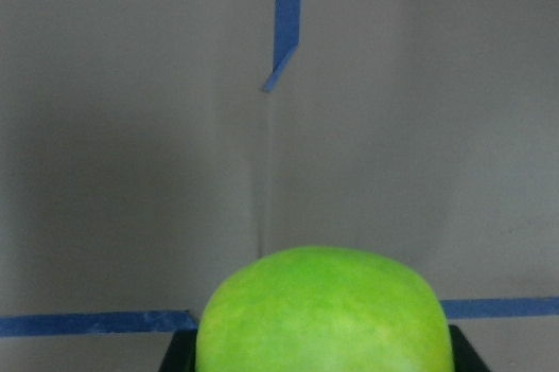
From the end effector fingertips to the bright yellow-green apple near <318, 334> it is 0.032 m.
